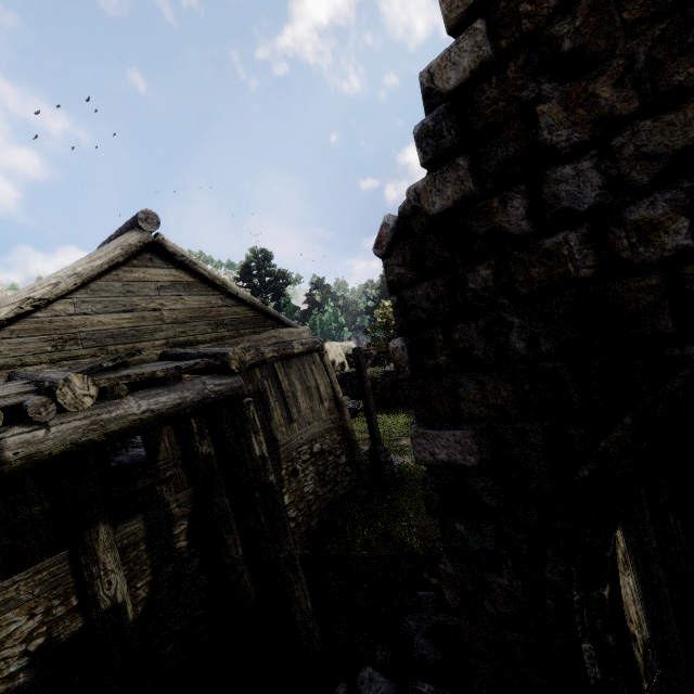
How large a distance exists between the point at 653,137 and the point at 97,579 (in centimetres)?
804

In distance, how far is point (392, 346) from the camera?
130 inches

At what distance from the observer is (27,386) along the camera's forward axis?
176 inches

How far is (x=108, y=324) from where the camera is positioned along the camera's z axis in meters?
6.59

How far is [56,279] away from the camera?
19.4ft

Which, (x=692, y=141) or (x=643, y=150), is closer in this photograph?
(x=692, y=141)

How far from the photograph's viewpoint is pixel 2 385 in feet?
14.9

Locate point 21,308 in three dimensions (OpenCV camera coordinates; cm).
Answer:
(-518, -61, 552)

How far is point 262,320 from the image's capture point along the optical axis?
955 centimetres

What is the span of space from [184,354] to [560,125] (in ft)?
21.1

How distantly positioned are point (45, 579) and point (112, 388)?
3.20m

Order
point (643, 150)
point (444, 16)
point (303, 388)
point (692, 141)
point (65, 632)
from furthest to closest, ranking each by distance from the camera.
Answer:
point (303, 388) > point (65, 632) > point (444, 16) > point (643, 150) > point (692, 141)

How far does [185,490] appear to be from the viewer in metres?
6.90

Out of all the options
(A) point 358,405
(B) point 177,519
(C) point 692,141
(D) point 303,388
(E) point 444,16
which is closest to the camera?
(C) point 692,141

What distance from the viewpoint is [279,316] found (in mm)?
9938

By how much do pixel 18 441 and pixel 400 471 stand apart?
36.6 ft

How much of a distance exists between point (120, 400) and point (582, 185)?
5.33 m

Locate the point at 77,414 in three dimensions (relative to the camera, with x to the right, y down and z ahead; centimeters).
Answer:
(-322, 81, 415)

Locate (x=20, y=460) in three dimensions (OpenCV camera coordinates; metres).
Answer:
(-3.42, 1.19, 3.63)

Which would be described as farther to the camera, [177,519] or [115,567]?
[177,519]

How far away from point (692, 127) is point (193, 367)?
587 cm

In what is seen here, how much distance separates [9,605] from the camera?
4773mm
